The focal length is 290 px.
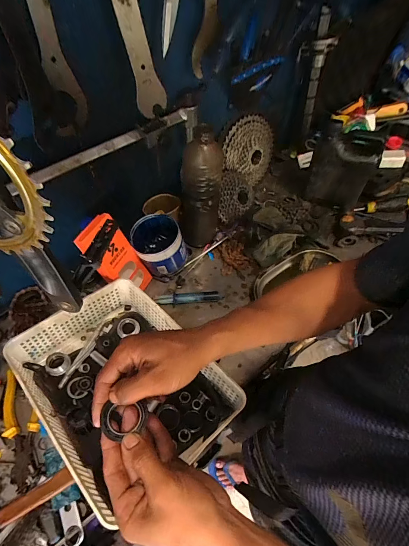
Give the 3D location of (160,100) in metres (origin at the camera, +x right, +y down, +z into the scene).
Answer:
(-0.071, -0.268, 0.490)

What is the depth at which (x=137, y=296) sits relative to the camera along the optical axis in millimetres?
566

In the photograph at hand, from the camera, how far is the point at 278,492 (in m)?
0.36

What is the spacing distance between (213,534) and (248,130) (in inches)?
28.89

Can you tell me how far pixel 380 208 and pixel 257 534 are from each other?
749mm

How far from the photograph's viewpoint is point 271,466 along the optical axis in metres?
0.39

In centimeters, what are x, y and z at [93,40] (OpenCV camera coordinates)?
(-14.8, -30.3, 41.3)

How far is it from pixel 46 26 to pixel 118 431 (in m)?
0.48

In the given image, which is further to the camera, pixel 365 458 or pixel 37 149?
pixel 37 149

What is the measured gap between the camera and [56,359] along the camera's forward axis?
1.694 ft

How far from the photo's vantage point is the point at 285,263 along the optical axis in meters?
0.67

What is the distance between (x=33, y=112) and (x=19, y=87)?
3.2 cm

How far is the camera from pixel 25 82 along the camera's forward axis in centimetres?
37.9

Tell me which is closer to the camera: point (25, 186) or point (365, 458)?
point (25, 186)

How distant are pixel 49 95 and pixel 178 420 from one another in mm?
511

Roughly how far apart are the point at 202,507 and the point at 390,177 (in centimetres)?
79.6

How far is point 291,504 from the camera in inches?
13.39

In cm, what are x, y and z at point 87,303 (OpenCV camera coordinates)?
(-22.0, 5.9, 53.3)

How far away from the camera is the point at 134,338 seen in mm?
299

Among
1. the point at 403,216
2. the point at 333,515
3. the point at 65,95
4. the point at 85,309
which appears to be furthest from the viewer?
the point at 403,216

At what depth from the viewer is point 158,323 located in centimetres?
54.6

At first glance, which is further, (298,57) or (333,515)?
(298,57)

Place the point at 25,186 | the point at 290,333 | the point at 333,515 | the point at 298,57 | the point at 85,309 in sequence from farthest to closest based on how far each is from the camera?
the point at 298,57 → the point at 85,309 → the point at 290,333 → the point at 333,515 → the point at 25,186
